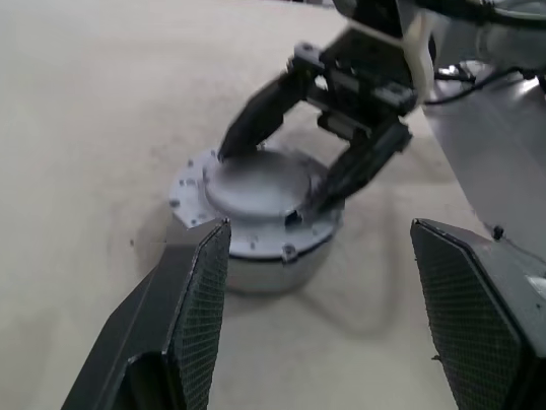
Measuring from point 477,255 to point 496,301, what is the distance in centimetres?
1.1

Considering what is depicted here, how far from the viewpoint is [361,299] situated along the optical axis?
0.701 ft

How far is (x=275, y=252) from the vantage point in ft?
0.619

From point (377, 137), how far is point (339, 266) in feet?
0.249

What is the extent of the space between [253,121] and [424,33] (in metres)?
0.103

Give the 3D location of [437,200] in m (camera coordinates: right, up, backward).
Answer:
(0.118, 0.003, -0.281)

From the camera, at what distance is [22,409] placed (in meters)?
0.154

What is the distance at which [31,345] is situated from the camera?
17.0cm

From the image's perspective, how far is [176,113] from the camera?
0.311 metres

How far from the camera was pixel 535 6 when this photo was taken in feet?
0.800

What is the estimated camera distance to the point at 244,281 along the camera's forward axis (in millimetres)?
201

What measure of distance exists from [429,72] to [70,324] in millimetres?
220

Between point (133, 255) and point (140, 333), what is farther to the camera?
point (133, 255)

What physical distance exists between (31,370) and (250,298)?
0.099 meters

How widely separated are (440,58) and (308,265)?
6.46 inches

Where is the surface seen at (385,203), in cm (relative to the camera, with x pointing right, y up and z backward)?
(7.7, 0.1, -27.2)

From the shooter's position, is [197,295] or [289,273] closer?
[197,295]

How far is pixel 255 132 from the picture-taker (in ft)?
0.768

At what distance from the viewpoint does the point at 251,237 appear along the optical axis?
0.193m

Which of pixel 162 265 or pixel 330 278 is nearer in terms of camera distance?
pixel 162 265

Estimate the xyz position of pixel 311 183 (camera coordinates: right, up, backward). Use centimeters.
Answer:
(2.1, 1.2, -21.8)
